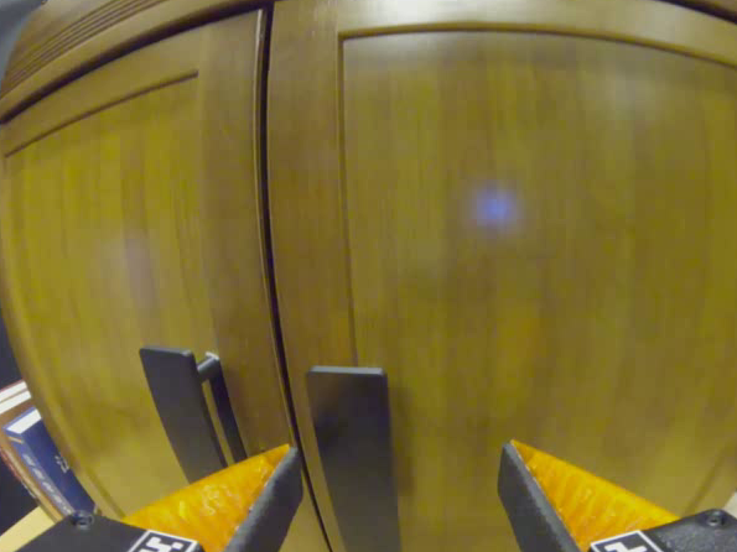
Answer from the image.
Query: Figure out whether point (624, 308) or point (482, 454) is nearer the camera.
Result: Point (624, 308) is closer to the camera.
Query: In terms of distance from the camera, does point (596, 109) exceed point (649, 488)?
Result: nope
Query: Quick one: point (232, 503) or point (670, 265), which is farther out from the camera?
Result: That's point (670, 265).
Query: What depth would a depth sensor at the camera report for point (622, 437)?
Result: Roughly 15.9 cm from the viewpoint.
